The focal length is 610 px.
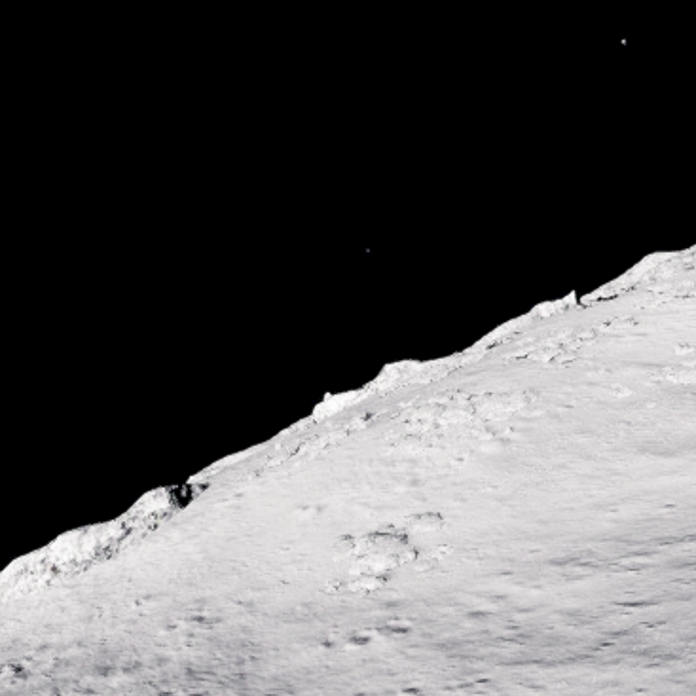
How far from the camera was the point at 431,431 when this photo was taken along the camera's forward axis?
107 ft

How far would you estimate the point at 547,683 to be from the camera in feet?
39.9

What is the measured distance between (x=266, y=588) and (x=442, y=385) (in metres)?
21.6

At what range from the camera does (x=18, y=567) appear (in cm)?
3565

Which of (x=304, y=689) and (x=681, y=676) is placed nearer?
(x=681, y=676)

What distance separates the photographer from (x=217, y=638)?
65.5ft

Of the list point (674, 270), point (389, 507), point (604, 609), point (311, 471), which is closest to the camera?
point (604, 609)

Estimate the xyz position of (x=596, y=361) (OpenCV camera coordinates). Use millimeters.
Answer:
(13654, 843, 35655)

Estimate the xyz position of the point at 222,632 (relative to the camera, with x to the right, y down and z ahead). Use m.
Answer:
(-4.34, 9.72, 20.25)

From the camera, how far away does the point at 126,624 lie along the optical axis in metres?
23.7

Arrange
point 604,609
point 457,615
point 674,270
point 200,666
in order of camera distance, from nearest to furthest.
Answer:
point 604,609 < point 457,615 < point 200,666 < point 674,270

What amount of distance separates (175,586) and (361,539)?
9.11 metres

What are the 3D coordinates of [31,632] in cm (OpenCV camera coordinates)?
(-1476, 1327, 2670)

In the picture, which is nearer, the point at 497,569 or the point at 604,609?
the point at 604,609

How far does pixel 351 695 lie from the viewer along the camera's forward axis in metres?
14.2

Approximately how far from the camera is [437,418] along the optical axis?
34.1 m

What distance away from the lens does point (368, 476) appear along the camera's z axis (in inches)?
1199

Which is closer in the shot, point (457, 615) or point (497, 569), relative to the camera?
point (457, 615)

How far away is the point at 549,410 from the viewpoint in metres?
30.4

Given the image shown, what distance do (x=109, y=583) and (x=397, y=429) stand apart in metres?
17.7

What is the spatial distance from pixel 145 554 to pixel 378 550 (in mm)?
17041

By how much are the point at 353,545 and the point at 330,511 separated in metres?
4.61

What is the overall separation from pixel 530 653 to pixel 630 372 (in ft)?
72.3
